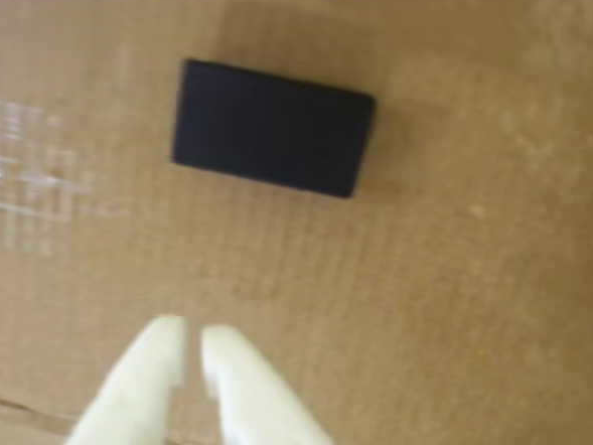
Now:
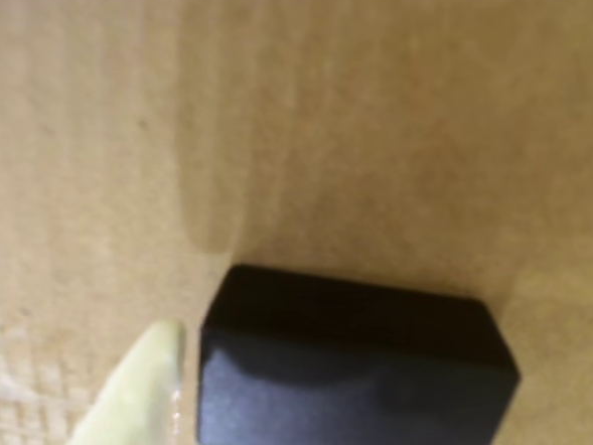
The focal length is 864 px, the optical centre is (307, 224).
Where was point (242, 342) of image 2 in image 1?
[213, 70]
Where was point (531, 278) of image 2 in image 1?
[398, 80]
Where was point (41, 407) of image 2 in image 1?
[56, 190]
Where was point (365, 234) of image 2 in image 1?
[296, 43]
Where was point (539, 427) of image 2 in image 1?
[407, 214]
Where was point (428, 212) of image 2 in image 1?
[335, 28]
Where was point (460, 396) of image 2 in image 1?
[348, 116]
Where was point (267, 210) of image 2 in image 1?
[234, 25]
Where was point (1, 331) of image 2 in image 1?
[42, 119]
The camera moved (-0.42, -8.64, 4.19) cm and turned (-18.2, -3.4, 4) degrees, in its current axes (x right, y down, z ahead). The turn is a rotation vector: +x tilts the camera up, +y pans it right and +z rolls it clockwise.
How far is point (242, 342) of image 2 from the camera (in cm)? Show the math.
Same point in image 1: (213, 70)
Lens distortion: small
With the camera's turn undone = (213, 70) rotated by (18.2, 3.4, -4) degrees = (235, -233)
Parallax in y = -233 - 342 = -575 px
Pixels from centre = -233 - 224 = -457 px
Depth = (focal length × move down - pixels from centre × move ahead) / parallax = (864 × (-8.64) - (-457) × 4.19) / (-575) = (-7464.96 - (-1914.83)) / (-575) = -5550.13 / (-575) = 9.7 cm
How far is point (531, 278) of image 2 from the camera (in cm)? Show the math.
Same point in image 1: (398, 80)
Lens distortion: small
With the camera's turn undone = (398, 80) rotated by (18.2, 3.4, -4) degrees = (442, -240)
Parallax in y = -240 - 278 = -518 px
Pixels from centre = -240 - 224 = -464 px
Depth = (focal length × move down - pixels from centre × move ahead) / parallax = (864 × (-8.64) - (-464) × 4.19) / (-518) = (-7464.96 - (-1944.16)) / (-518) = -5520.8 / (-518) = 10.7 cm
